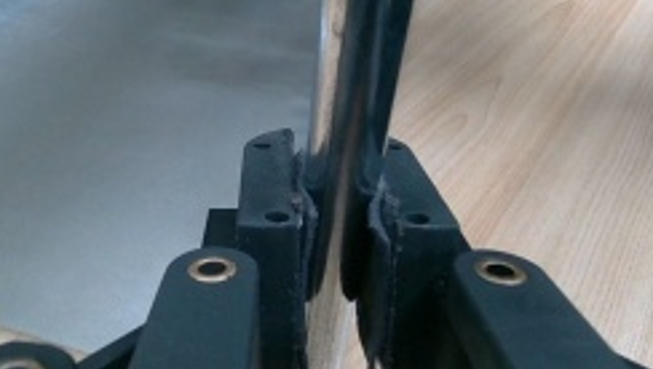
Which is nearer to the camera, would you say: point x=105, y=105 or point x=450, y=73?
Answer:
point x=105, y=105
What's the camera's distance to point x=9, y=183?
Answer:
around 9.5 inches
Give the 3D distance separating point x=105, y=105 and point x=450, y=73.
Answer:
around 7.7 inches
